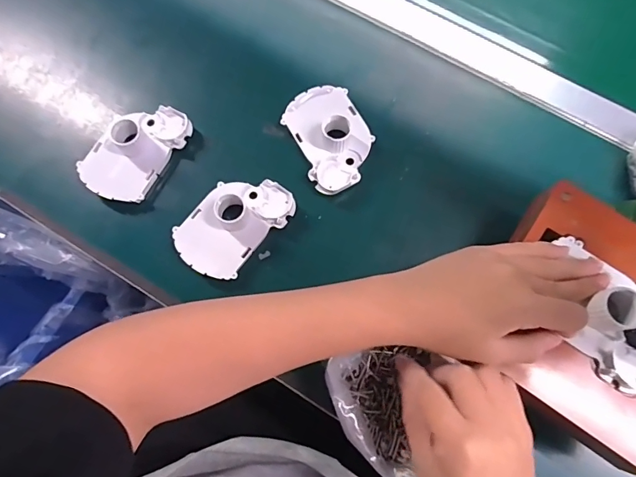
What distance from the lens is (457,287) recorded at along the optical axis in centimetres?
26.6

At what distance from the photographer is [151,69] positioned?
0.432m

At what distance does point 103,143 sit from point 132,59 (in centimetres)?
10.3

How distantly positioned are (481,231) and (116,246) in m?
0.325

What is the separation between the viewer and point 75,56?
435 millimetres

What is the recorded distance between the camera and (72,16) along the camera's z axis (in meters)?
0.447

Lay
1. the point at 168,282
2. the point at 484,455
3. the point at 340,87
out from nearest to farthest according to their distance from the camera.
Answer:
the point at 484,455
the point at 168,282
the point at 340,87

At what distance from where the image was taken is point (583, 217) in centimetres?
31.9

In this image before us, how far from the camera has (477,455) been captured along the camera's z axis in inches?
9.38

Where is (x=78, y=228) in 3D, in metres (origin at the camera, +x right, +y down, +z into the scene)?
(-0.216, -0.009, 0.387)

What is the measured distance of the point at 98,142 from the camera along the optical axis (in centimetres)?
40.0

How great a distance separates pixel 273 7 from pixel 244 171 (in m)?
0.182

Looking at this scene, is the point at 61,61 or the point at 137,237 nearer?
the point at 137,237

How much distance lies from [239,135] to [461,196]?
215 mm

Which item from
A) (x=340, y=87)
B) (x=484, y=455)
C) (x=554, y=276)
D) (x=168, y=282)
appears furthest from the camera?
(x=340, y=87)

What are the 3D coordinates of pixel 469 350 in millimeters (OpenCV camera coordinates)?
(95, 70, 268)

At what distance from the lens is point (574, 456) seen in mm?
352

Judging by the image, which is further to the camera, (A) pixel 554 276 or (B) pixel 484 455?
(A) pixel 554 276

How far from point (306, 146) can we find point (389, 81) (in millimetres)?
111

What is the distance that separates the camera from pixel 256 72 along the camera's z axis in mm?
428

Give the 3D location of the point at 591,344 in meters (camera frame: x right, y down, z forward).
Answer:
(0.187, 0.072, 0.294)

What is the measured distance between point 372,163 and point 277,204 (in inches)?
3.83

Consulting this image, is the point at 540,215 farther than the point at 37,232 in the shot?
No
